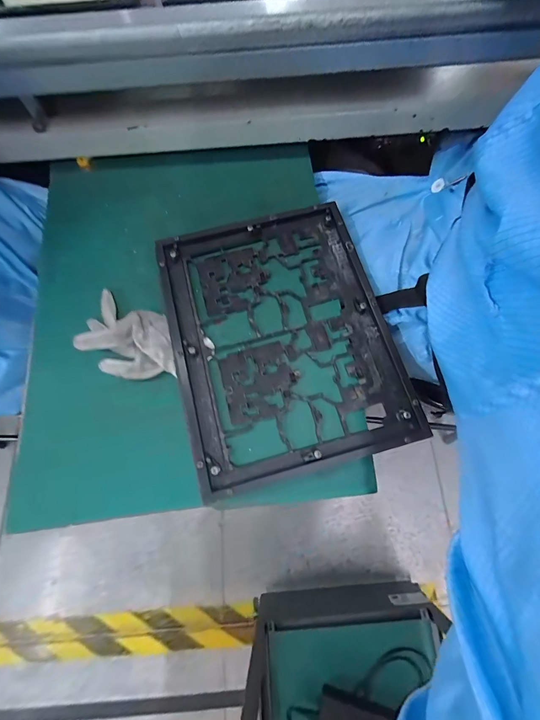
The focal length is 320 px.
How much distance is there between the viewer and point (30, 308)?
53.7cm

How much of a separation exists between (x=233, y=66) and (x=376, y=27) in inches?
6.66

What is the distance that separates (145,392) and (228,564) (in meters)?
0.721

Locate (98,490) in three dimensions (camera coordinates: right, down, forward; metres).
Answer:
(-0.199, 0.151, 0.389)

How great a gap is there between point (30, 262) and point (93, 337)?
0.208m

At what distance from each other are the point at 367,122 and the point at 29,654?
140.5 centimetres

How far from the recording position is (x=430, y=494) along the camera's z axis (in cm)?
91.3

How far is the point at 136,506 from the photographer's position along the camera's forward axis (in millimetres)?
367

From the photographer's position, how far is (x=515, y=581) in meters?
0.182

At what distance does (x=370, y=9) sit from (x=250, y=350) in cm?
40.8

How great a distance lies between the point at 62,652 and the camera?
0.868 m

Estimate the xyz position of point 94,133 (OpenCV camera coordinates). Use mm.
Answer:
(-260, -338, 475)

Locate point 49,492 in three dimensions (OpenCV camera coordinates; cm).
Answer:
(-26.0, 15.5, 39.5)

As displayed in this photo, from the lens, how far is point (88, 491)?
0.390m

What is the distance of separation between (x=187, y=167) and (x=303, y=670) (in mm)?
962

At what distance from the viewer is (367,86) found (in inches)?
16.62

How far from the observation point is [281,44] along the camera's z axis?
362mm

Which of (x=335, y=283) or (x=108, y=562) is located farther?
(x=108, y=562)

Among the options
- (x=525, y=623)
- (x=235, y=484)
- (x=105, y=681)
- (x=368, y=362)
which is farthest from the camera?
(x=105, y=681)

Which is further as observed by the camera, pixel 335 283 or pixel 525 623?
pixel 335 283

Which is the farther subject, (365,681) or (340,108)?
(365,681)

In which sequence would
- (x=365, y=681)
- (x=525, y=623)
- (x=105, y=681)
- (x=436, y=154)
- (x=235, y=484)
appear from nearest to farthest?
(x=525, y=623)
(x=235, y=484)
(x=436, y=154)
(x=365, y=681)
(x=105, y=681)

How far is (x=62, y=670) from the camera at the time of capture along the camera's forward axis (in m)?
0.858
